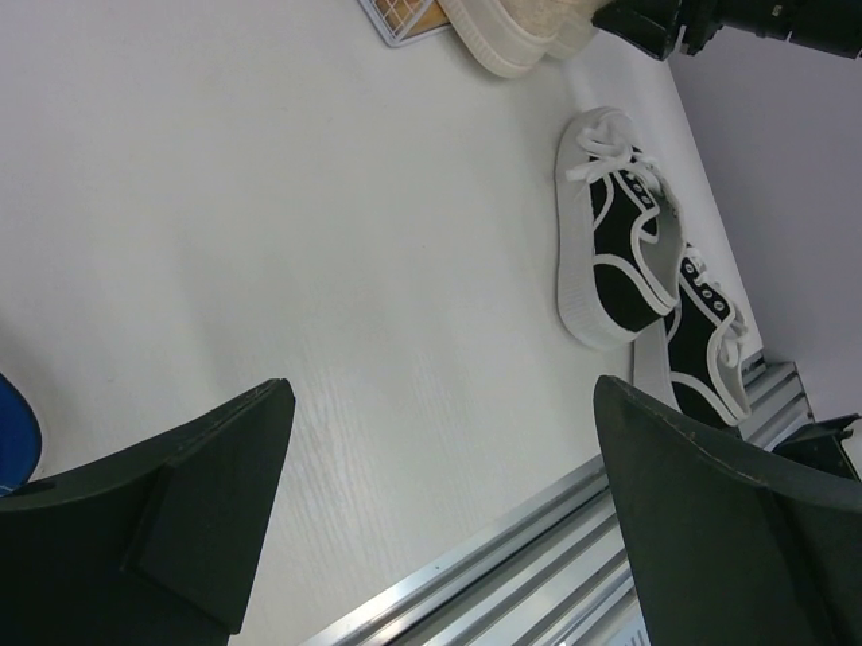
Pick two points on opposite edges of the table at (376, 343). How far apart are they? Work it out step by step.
Real size ≈ 39.4 cm
Endpoints: (376, 35), (376, 594)
Apparent size = 594 - 35 = 559 px
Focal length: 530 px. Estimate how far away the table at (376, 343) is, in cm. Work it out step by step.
Depth = focal length · real size / apparent size = 530 · 39.4 / 559 = 37.4 cm
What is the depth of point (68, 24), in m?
0.279
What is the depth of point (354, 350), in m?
0.338
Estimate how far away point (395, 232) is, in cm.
37.6
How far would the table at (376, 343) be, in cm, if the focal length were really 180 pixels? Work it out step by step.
Depth = focal length · real size / apparent size = 180 · 39.4 / 559 = 12.7 cm
